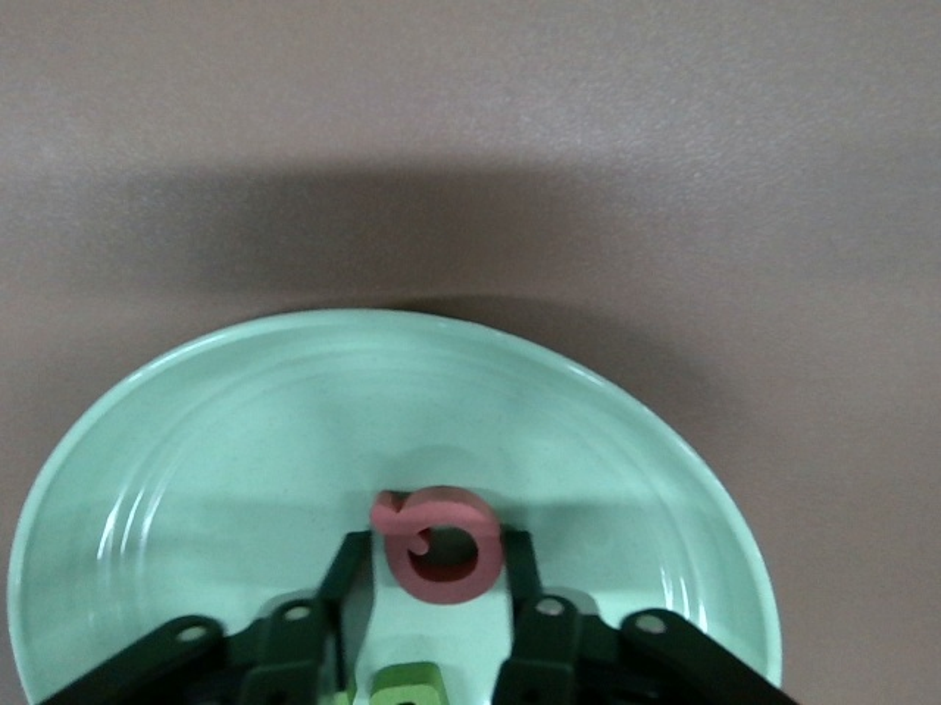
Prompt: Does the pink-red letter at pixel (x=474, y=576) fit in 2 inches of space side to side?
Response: Yes.

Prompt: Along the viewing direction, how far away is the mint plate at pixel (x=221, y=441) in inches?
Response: 5.9 inches.

